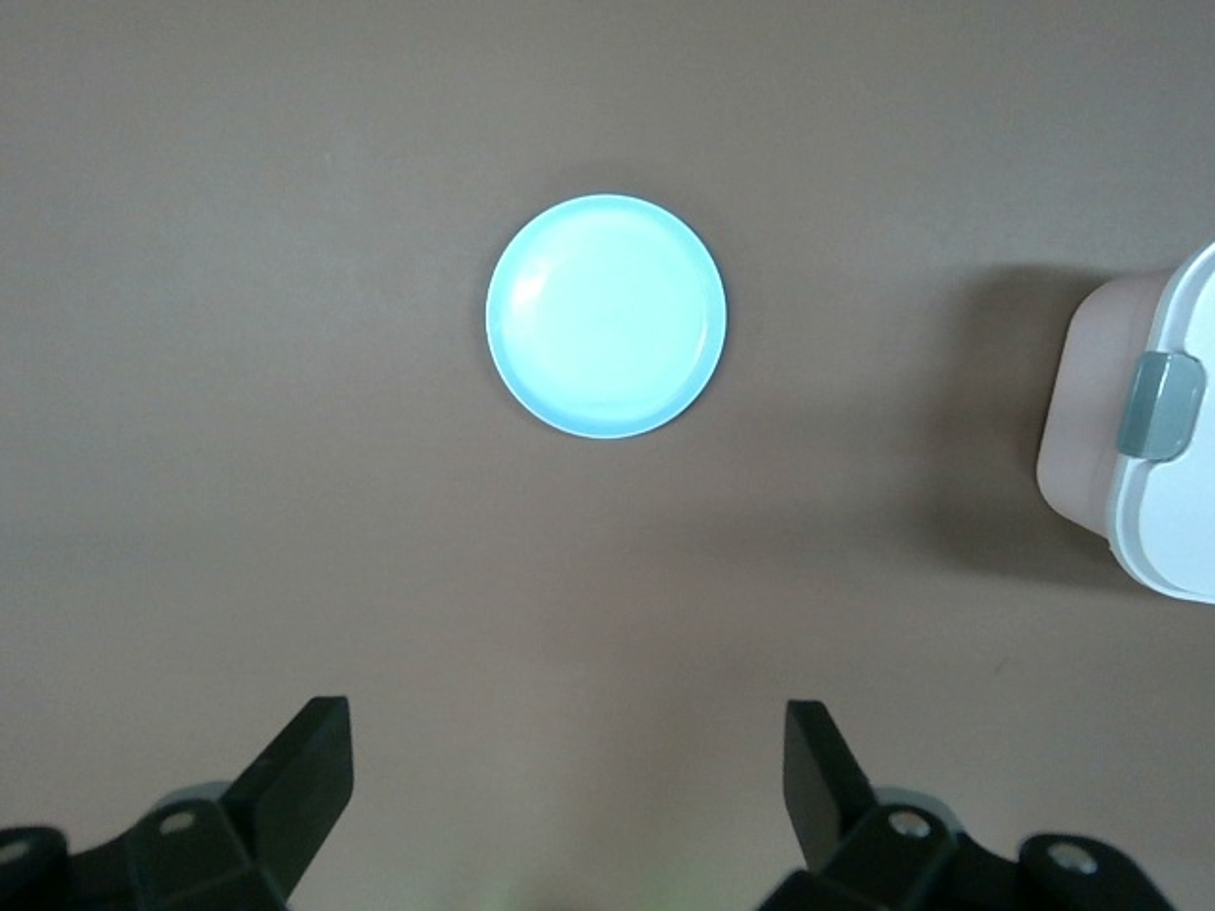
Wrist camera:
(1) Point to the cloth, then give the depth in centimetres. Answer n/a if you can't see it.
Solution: n/a
(2) Find the box. Give the pixel, then the depth in centimetres. Answer n/a if you can't see it.
Solution: column 1162, row 475, 45.1 cm
(3) Locate the empty light-blue plate and estimate the distance from the camera (centimetres). Answer n/a if you can't see it.
Solution: column 606, row 316, 58.3 cm
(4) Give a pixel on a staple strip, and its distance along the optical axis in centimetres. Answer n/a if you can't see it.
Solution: n/a
